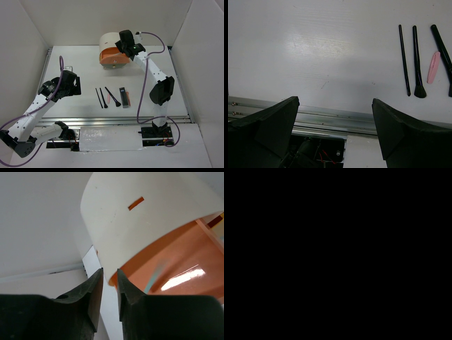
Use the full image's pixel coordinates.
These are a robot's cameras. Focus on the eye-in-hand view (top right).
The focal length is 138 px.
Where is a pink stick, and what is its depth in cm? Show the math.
Pixel: (433, 67)
Opposite edges: (429, 83), (437, 51)
Size in the image = √((437 - 429)² + (83 - 51)²) = 33 px
Real size ≈ 8.0 cm
Distance = focal length × real size / size in the image = 138 × 8.0 / 33 = 33.5 cm
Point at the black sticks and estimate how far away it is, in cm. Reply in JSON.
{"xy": [404, 59], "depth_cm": 33.4}
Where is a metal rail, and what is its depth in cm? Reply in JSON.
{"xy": [333, 117], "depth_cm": 38.5}
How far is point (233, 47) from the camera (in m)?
0.35
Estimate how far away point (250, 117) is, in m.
0.09
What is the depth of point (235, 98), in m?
0.38
